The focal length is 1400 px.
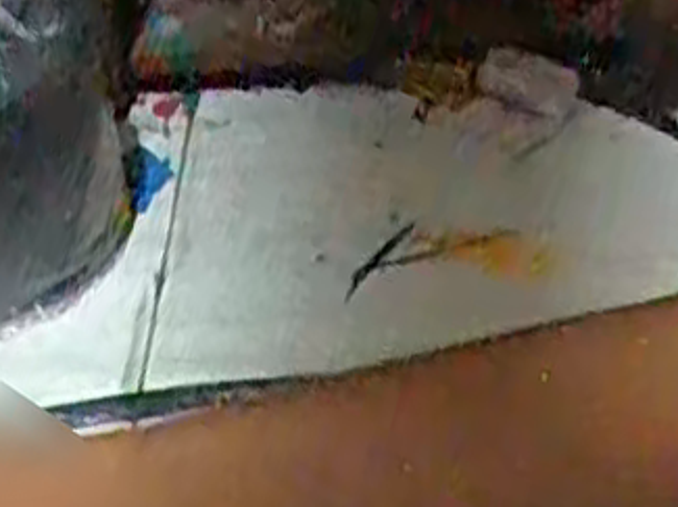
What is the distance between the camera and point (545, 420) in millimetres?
570

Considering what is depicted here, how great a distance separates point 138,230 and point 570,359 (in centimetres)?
34.1

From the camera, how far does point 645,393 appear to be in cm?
54.0

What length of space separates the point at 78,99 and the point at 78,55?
0.026 metres

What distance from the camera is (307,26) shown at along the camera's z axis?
0.880m

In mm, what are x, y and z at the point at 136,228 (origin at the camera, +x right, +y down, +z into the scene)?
(-117, -14, 805)

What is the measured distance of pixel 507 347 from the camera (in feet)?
1.819

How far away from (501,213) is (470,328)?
6.90 inches

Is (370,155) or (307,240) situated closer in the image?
(307,240)

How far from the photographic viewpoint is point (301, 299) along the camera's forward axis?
0.788 m

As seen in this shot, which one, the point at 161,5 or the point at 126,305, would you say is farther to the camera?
the point at 161,5

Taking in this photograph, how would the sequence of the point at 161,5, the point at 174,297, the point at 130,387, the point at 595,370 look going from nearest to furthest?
the point at 595,370
the point at 130,387
the point at 174,297
the point at 161,5

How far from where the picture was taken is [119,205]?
0.799 m

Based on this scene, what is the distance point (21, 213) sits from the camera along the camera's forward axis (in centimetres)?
73.7

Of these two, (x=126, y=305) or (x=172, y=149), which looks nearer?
(x=126, y=305)

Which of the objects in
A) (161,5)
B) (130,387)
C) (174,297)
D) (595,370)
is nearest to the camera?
(595,370)

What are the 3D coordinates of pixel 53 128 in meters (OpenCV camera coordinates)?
(-0.153, -0.067, 0.737)

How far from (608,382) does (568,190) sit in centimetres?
32.7

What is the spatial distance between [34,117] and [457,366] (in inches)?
10.92

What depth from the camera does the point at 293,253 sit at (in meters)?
0.780

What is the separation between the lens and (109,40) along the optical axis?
81.7 cm

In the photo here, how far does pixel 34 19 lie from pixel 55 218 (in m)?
0.107

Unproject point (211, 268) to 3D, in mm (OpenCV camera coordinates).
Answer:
(-71, 8, 781)
